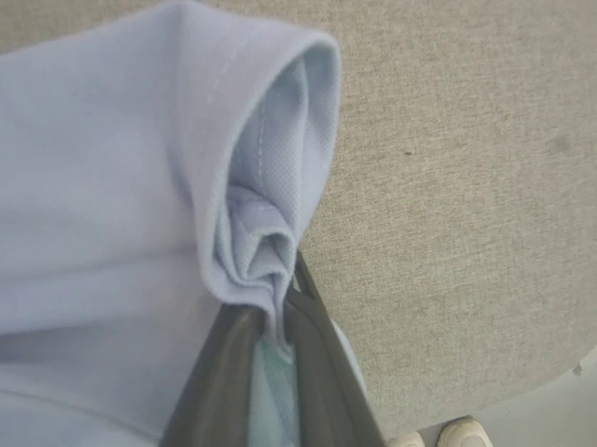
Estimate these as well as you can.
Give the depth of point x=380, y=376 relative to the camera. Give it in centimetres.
14.4cm from the camera.

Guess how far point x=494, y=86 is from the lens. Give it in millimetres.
Estimated at 143mm.

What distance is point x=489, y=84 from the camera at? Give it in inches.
I'd say 5.6in.

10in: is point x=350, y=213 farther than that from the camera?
no

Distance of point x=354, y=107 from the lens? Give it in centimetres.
The camera is 13.3cm from point x=354, y=107.

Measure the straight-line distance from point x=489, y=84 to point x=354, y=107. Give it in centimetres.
About 6.2cm.

